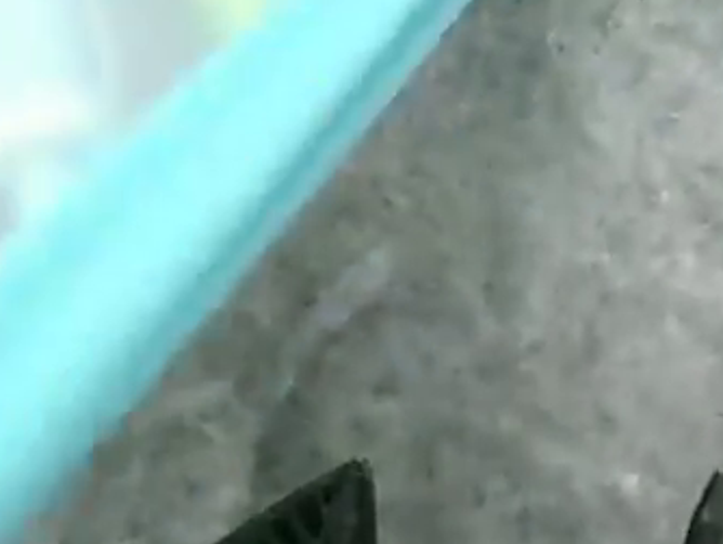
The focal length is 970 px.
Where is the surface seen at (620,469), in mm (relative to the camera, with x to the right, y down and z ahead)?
(39, 30, 145)

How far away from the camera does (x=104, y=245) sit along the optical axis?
0.100 meters

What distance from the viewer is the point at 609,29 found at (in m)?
0.169

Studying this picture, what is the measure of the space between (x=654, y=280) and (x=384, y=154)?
0.048 meters

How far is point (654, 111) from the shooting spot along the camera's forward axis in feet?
0.538

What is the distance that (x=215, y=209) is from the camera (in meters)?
0.106

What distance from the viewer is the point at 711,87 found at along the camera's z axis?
16.6cm

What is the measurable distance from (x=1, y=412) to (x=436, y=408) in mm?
73

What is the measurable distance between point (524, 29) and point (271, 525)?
0.097 metres

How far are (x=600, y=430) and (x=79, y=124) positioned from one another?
0.096m

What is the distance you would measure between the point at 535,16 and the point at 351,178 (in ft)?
0.144

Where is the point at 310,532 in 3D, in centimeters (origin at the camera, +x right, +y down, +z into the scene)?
(-0.6, 3.1, 11.6)

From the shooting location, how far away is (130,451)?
0.146 m

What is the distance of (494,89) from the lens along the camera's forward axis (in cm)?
16.5

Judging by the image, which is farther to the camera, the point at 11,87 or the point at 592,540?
the point at 11,87

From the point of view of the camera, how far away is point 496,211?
15.8cm

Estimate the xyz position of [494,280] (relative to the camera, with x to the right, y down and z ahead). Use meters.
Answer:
(0.021, 0.001, 0.154)

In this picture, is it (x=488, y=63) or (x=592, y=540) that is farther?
(x=488, y=63)

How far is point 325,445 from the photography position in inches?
5.74

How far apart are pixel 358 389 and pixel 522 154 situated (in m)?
0.048
